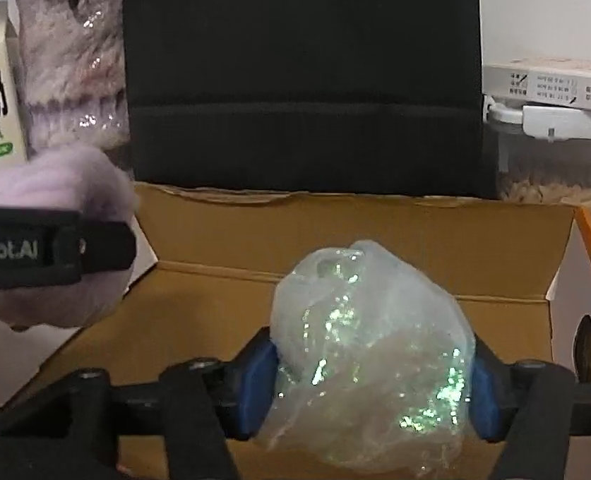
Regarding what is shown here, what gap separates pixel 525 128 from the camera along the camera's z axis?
275mm

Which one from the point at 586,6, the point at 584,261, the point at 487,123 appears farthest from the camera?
the point at 586,6

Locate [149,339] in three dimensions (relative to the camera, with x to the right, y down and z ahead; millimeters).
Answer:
(-94, 63, 323)

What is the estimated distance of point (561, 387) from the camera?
8.2 cm

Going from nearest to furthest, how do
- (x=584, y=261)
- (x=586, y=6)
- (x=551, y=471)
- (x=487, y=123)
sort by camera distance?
(x=551, y=471) < (x=584, y=261) < (x=487, y=123) < (x=586, y=6)

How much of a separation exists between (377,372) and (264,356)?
0.025 meters

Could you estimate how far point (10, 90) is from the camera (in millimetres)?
380

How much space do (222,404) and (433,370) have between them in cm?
4.7

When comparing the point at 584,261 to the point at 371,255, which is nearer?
the point at 371,255

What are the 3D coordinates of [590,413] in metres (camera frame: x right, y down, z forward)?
(0.052, 0.032, 0.081)

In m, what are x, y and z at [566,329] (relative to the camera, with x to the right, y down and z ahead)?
(0.142, 0.049, 0.250)

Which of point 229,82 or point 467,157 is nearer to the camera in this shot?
point 467,157

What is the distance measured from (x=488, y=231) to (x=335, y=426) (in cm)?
22.0

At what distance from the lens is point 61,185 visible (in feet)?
0.565

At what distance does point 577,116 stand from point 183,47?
0.257 meters

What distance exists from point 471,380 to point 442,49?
21.9cm

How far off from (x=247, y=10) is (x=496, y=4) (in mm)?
193

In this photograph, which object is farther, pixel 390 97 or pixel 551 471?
pixel 390 97

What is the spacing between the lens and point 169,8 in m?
0.330

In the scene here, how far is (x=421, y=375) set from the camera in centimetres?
11.1

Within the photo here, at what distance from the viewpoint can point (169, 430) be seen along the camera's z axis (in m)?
0.075

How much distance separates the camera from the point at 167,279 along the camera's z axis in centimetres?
38.6

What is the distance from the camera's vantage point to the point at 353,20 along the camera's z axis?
0.288 m
